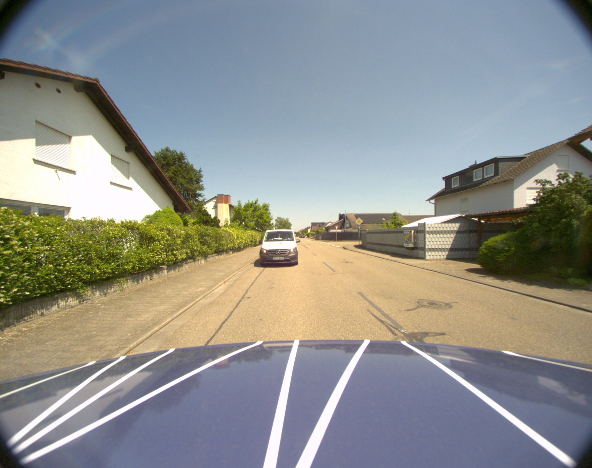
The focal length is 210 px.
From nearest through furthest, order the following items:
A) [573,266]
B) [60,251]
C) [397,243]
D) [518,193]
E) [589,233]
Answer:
[60,251], [589,233], [573,266], [397,243], [518,193]

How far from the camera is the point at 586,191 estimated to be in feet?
19.0

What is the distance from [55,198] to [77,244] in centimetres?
541

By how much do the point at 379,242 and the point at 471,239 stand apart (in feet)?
22.7

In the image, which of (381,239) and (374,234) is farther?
(374,234)

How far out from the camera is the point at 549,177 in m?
16.5

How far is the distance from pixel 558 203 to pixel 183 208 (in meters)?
18.7

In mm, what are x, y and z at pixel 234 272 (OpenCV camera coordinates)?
(-2774, 1582, 9219)

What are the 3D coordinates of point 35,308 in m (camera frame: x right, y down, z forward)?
(-4.62, 1.27, 3.67)

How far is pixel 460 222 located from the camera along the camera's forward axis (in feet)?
40.7

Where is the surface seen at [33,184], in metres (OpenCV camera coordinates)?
(-8.66, -1.70, 6.84)

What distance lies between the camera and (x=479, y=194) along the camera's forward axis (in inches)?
770

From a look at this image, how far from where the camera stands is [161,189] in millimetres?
13526

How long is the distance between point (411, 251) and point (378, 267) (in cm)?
385

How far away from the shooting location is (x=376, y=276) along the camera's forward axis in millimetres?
8167

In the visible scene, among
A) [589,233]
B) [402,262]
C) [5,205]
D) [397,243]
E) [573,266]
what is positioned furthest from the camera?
[397,243]

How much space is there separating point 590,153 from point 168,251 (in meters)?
29.6

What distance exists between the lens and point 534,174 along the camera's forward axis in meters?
16.5

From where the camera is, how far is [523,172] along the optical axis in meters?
16.0

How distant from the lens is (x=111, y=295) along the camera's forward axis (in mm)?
5234

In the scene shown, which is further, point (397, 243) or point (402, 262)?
point (397, 243)

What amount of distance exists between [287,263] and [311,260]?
397 cm

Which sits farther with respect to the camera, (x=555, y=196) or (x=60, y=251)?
(x=555, y=196)
